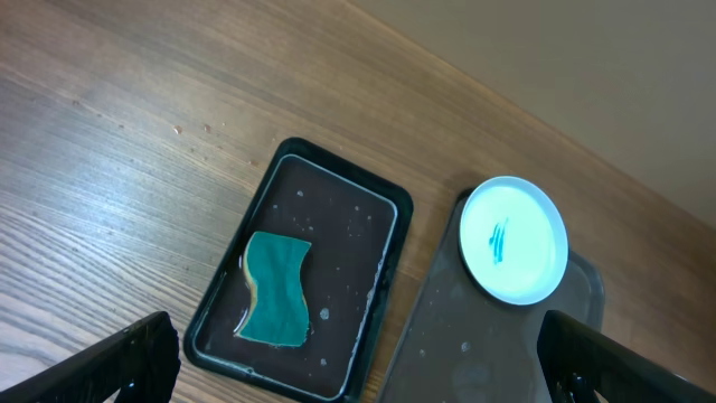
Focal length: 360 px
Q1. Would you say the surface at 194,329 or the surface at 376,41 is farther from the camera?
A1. The surface at 376,41 is deeper.

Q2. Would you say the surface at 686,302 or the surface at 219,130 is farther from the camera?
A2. The surface at 686,302 is deeper.

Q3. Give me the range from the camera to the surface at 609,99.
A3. About 58.7 cm from the camera.

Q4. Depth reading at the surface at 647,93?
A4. Depth: 55.8 cm.

